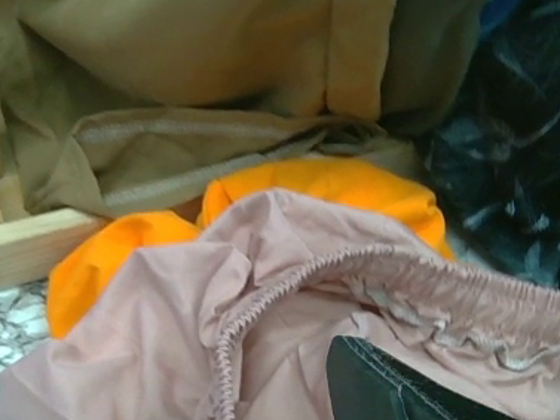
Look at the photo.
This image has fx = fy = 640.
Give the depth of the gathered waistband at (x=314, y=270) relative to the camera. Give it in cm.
About 31.6 cm
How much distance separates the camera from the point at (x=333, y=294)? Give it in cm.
About 36.6 cm
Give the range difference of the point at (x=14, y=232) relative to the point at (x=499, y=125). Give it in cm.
About -10.7 cm
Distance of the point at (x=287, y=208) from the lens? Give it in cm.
About 36.2 cm
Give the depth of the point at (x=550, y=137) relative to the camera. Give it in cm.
About 46.1 cm
